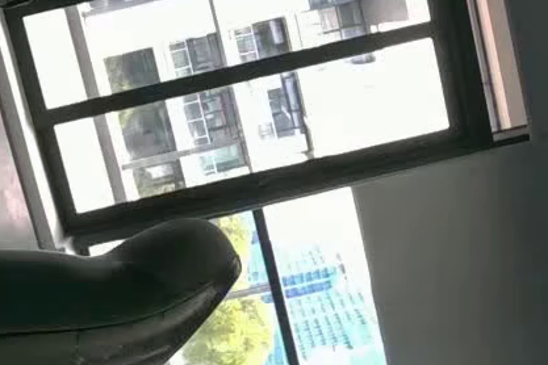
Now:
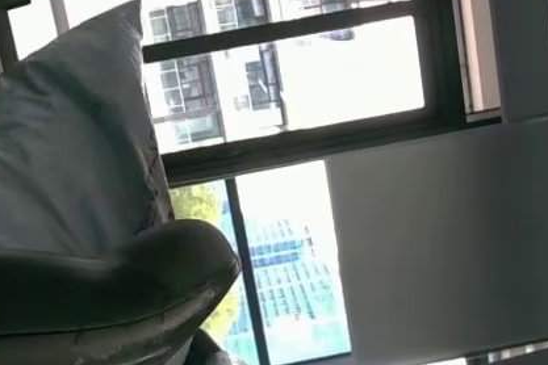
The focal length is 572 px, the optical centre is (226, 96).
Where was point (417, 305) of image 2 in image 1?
[455, 330]
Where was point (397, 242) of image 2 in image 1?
[431, 266]
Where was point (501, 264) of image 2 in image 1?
[540, 285]
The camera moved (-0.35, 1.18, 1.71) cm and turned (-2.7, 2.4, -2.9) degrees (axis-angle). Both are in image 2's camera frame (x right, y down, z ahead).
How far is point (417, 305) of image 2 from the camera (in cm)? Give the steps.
Match in image 1: (455, 330)
Lens distortion: small
Without the rotation = (455, 330) rotated by (2.7, -2.4, 2.9) degrees = (413, 306)
Parallax in x = 413 − 417 = -4 px, too small to triangulate
Estimated depth ≈ 177.5 cm
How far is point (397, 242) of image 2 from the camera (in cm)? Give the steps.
Match in image 1: (431, 266)
Lens distortion: small
Without the rotation = (431, 266) rotated by (2.7, -2.4, 2.9) degrees = (394, 244)
Parallax in x = 394 − 397 = -3 px, too small to triangulate
Estimated depth ≈ 177.2 cm
